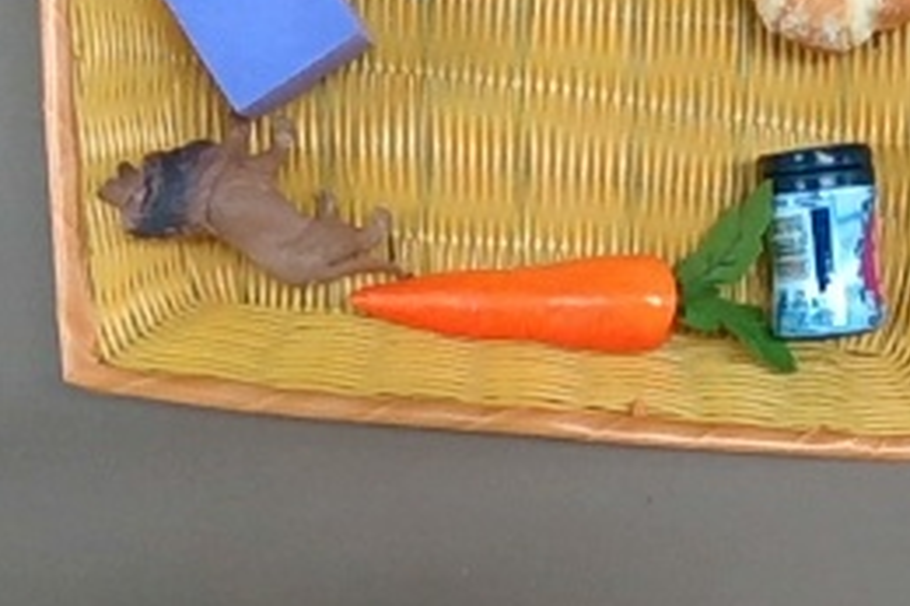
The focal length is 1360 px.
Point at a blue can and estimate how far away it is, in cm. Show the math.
Location: (827, 292)
Edges: (814, 150), (831, 334)
Size in the image = sqrt((831 - 814)^2 + (334 - 150)^2) = 185 px
Physical size: about 7.6 cm
Depth = focal length * physical size / size in the image = 1360 * 7.6 / 185 = 55.9 cm
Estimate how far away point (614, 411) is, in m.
0.567
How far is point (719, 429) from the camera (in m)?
0.563
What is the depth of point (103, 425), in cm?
62.6
